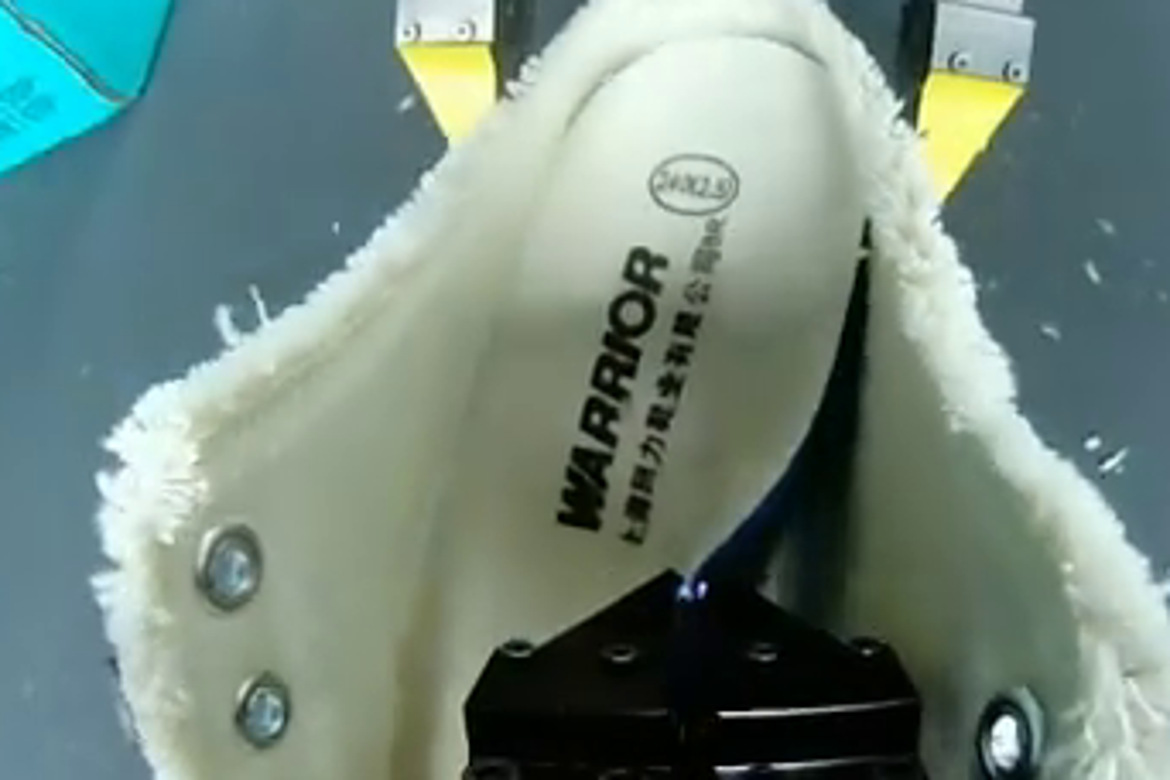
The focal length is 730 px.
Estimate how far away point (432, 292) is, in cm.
9.9
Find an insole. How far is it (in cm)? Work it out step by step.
Location: (672, 302)
Endpoints: (468, 401), (721, 537)
Apparent size = √((721 - 468)² + (537 - 401)²) = 287 px
Real size ≈ 4.5 cm
Depth = focal length · real size / apparent size = 730 · 4.5 / 287 = 11.4 cm
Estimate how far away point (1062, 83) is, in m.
0.164
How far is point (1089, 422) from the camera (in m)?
0.142
